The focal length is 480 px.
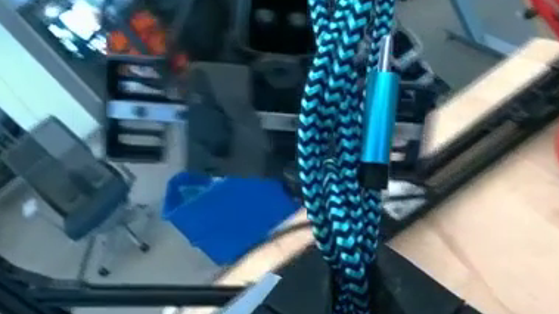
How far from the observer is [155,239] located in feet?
10.477

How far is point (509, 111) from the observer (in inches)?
23.80

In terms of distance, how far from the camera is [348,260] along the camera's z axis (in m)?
0.092

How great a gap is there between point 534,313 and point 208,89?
0.360 metres

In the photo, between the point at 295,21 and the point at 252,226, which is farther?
the point at 252,226

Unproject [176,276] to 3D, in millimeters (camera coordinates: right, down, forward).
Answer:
(-575, 669, 2651)

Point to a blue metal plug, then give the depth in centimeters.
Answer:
(384, 112), 9.2 centimeters

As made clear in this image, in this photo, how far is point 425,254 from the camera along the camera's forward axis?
0.540m

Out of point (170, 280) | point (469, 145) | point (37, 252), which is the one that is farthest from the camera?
point (37, 252)

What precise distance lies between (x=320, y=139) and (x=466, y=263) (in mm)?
461

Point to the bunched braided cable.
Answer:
(342,267)

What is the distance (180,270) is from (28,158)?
1385 millimetres

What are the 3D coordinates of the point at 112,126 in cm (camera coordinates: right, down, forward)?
(-9.0, -1.6, 26.3)

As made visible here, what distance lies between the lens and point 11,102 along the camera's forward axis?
4.908m

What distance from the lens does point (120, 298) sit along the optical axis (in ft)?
1.804

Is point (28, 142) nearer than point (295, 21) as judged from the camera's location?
No

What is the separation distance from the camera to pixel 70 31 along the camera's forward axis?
15.673 feet

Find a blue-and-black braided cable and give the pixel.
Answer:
(338, 134)

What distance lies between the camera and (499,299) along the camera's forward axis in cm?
44.0

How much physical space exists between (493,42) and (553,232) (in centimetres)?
221.4
